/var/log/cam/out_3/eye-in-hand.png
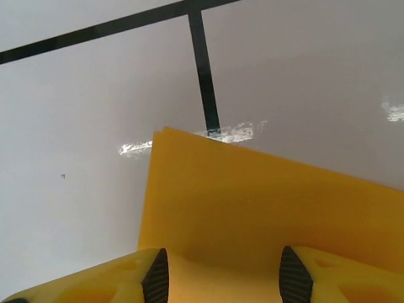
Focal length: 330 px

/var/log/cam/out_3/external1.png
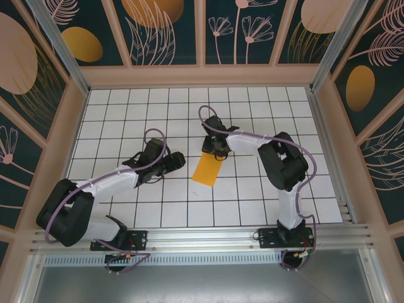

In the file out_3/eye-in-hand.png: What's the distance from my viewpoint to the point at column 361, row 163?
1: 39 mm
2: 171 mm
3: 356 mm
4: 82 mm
4
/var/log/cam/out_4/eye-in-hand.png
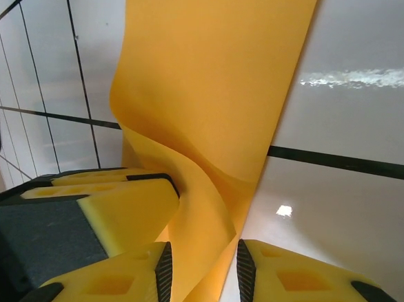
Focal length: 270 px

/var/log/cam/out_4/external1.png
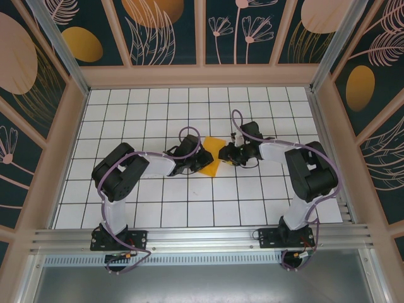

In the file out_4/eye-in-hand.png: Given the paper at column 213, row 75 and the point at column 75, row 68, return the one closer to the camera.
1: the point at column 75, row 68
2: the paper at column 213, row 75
2
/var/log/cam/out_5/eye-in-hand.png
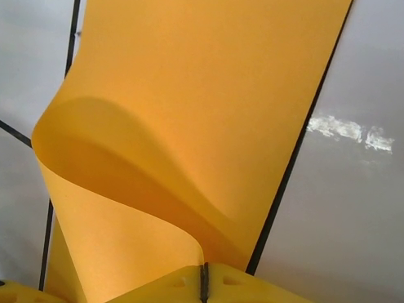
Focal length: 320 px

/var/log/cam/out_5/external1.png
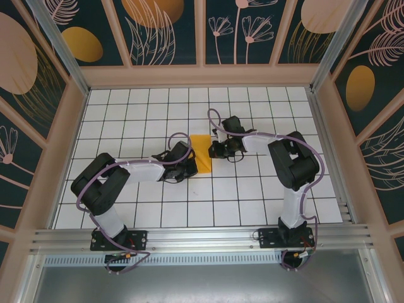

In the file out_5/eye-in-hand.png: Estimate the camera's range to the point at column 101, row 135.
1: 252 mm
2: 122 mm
2
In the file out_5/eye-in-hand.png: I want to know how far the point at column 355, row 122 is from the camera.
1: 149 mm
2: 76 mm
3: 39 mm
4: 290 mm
2
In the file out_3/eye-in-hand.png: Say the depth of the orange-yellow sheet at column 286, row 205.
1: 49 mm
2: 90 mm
2
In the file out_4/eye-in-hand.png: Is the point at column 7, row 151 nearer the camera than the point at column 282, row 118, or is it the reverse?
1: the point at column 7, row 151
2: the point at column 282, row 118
2
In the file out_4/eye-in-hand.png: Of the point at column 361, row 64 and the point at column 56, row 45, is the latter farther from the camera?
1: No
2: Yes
2
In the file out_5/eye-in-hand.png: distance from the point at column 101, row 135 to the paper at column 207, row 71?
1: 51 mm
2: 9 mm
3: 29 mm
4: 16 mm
1
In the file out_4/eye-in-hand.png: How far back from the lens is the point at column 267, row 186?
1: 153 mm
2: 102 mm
2
